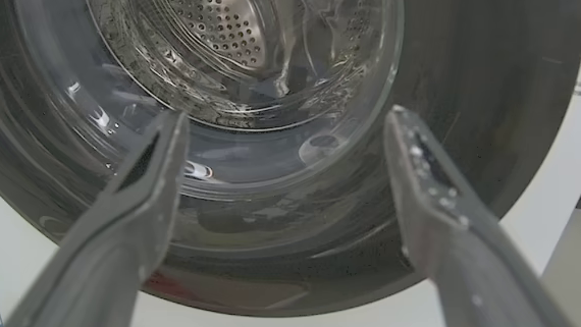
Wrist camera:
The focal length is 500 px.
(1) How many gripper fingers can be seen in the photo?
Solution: Two gripper fingers.
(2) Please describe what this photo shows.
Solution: The view is from just behind a gripper, whose grey fingers reach in from the lower part of the picture. Ahead of them is what looks like the round door of a front-loading washing machine, with a dark ring around clear glass. A shiny metal surface with small holes shows through the glass, and parts of a white surface are visible around the ring.
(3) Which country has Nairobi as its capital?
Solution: Kenya.
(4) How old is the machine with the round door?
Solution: I can't tell the machine's age from a photo.
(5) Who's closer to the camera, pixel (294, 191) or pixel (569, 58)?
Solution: pixel (569, 58)
